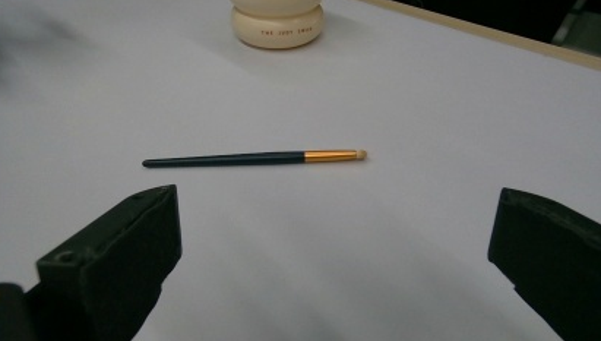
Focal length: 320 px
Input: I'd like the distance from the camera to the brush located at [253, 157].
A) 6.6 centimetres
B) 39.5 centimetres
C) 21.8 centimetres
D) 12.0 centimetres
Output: C
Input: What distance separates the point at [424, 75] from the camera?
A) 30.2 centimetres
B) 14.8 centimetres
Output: A
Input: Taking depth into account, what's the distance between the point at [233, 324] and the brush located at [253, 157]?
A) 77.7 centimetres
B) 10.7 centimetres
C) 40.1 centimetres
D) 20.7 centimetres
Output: B
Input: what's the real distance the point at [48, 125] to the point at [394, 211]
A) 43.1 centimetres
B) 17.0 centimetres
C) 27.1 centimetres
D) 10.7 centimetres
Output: C
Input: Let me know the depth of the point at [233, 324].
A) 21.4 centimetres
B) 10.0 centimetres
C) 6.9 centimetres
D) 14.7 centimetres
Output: D
